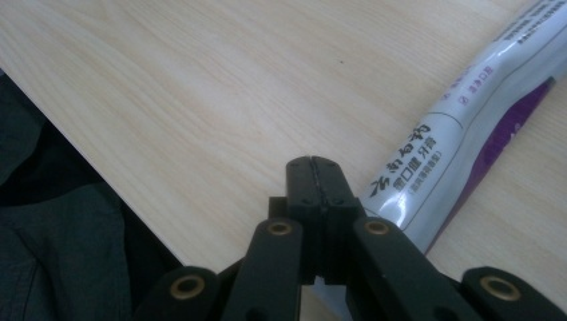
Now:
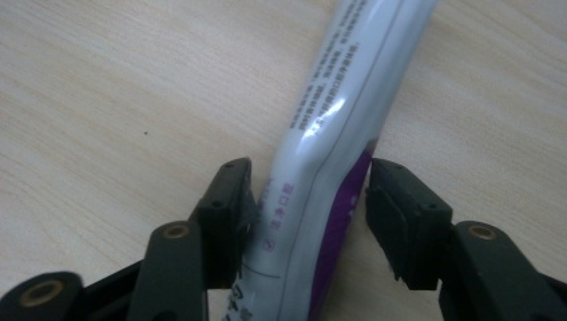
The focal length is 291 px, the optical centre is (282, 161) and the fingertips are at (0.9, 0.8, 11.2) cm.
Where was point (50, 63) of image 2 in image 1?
[276, 10]
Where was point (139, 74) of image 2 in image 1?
[341, 24]
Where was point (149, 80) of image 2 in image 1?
[348, 29]
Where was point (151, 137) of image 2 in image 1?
[345, 65]
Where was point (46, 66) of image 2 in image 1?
[273, 12]
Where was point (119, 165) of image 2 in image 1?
[317, 79]
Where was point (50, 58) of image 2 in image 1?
[277, 7]
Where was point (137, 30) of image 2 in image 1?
out of view
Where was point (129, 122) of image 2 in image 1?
[328, 53]
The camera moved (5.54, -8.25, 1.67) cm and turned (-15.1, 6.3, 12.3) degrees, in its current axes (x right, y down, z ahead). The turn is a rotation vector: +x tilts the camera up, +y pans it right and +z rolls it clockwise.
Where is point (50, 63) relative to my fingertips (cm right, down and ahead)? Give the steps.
In image 1: (276, 10)
Lens distortion: small
With the camera's turn undone = (276, 10) rotated by (15.1, -6.3, -12.3) degrees = (190, -99)
Disparity in y = -99 - 63 = -162 px
Pixels from centre = -99 - 161 = -260 px
Depth = (focal length * move down - pixels from centre * move ahead) / disparity = (291 * (-8.25) - (-260) * 1.67) / (-162) = (-2400.75 - (-434.2)) / (-162) = -1966.55 / (-162) = 12.1 cm
Right of the camera = (x - centre x) * depth / focal length = (50 - 282) * 12.1 / 291 = -9.6 cm
Down from the camera = (y - centre y) * depth / focal length = (63 - 161) * 12.1 / 291 = -4.1 cm
Offset = (right, down, depth) - fingertips = (-9.6, -4.1, 12.1) - (0.9, 0.8, 11.2) = (-10.5, -4.9, 0.9) cm
Would the fingertips close on that exact spot? no
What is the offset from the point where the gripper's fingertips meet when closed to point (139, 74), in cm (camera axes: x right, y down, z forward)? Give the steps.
In image 1: (341, 24)
Lens distortion: small
With the camera's turn undone = (341, 24) rotated by (15.1, -6.3, -12.3) degrees = (271, -91)
Disparity in y = -91 - 74 = -165 px
Pixels from centre = -91 - 161 = -252 px
Depth = (focal length * move down - pixels from centre * move ahead) / disparity = (291 * (-8.25) - (-252) * 1.67) / (-165) = (-2400.75 - (-420.84)) / (-165) = -1979.91 / (-165) = 12.0 cm
Right of the camera = (x - centre x) * depth / focal length = (139 - 282) * 12.0 / 291 = -5.9 cm
Down from the camera = (y - centre y) * depth / focal length = (74 - 161) * 12.0 / 291 = -3.6 cm
Offset = (right, down, depth) - fingertips = (-5.9, -3.6, 12.0) - (0.9, 0.8, 11.2) = (-6.8, -4.4, 0.8) cm
Would the fingertips close on that exact spot? no
